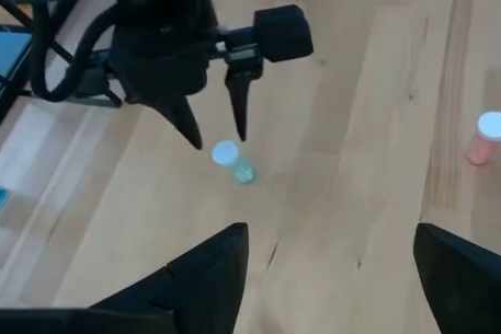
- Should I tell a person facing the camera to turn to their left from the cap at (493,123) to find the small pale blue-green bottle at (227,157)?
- no
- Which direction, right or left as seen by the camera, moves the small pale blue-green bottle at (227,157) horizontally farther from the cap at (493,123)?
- left
